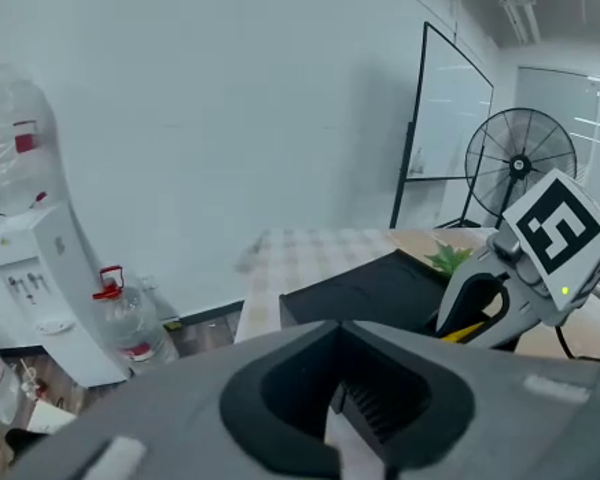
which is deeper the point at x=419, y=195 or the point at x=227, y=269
The point at x=419, y=195
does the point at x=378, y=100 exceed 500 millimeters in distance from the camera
Yes
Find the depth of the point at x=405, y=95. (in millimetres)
1041 millimeters
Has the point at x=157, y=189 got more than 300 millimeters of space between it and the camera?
Yes
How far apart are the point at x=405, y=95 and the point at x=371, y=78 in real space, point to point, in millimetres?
321 millimeters
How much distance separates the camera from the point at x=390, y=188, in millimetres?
1376 millimeters
